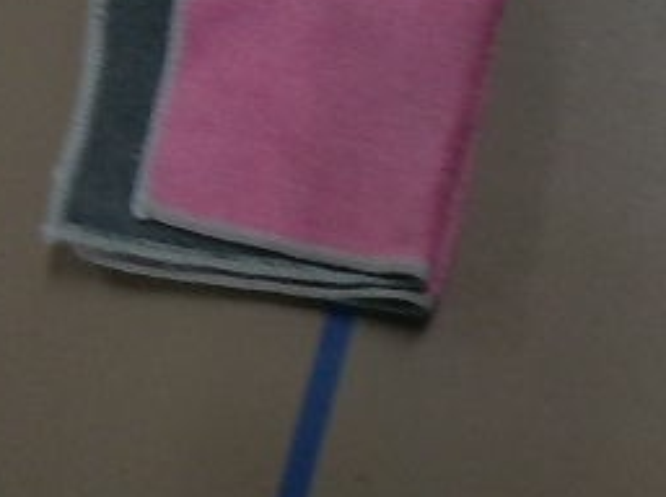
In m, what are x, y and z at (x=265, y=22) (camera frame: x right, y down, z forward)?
(-0.021, -0.075, 0.417)

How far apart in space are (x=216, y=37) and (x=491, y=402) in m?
0.153

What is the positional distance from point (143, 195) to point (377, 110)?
82mm

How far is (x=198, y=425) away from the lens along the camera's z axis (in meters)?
0.402

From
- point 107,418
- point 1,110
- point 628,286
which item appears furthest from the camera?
point 1,110

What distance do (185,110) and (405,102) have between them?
7.4cm

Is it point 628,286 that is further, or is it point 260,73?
point 260,73

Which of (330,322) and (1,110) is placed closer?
(330,322)

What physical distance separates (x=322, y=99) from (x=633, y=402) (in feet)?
0.470

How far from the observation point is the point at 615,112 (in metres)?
0.397

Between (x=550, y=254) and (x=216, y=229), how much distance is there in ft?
0.362

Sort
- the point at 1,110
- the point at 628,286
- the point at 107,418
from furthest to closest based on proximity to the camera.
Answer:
1. the point at 1,110
2. the point at 107,418
3. the point at 628,286

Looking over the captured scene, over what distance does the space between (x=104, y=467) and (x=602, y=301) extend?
173 mm

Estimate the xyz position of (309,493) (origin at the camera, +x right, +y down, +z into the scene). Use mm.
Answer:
(-8, 80, 389)

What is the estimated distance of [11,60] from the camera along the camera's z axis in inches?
17.42

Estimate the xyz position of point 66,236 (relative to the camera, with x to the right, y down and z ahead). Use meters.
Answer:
(-0.088, -0.003, 0.417)

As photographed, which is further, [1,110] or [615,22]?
[1,110]

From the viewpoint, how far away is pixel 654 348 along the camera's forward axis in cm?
37.7

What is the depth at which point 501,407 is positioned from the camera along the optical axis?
1.256ft

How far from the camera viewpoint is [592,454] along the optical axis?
37.3 centimetres

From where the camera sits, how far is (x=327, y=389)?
1.299 feet

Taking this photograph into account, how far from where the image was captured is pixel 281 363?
0.401m

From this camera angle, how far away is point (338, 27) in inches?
16.23
